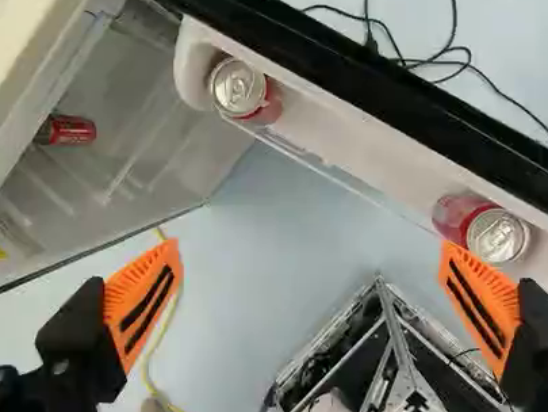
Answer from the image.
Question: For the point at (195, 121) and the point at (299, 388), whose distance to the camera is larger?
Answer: The point at (299, 388) is farther.

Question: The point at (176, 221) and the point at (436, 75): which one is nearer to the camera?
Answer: The point at (436, 75) is closer.

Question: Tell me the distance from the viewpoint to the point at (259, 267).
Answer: It's 109.4 centimetres away.

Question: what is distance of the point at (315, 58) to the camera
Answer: 20.6 centimetres or so.

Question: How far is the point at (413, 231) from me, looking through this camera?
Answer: It's about 98.6 centimetres away.

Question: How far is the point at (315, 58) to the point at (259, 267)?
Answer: About 94.0 centimetres apart.

